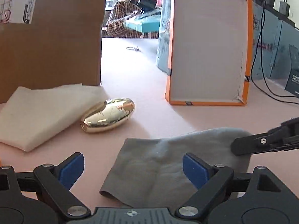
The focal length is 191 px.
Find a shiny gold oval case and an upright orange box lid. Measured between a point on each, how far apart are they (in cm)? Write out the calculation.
Shiny gold oval case: pixel (108, 115), depth ≈ 29.9 cm
Upright orange box lid: pixel (208, 36), depth ≈ 37.4 cm
Offset across the image ≈ 26.8 cm
Depth offset = 37.4 − 29.9 = 7.5 cm
Total distance = √(offset across the image² + depth offset²) = √(26.8² + 7.5²) = 27.8 cm
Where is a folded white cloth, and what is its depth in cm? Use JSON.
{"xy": [40, 112], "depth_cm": 27.8}
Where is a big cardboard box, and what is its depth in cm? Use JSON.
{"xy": [15, 44], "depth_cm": 29.6}
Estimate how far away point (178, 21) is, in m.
0.35
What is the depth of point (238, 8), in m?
0.37
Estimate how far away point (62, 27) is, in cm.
33.0
